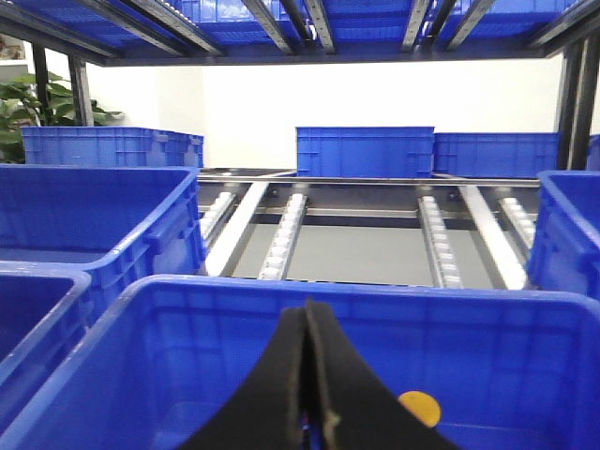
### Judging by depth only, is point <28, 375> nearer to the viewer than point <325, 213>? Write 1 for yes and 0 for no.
1

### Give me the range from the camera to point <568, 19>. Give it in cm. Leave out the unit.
133.2

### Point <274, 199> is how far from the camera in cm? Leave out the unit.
106.4

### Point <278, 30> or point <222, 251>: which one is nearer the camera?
point <222, 251>

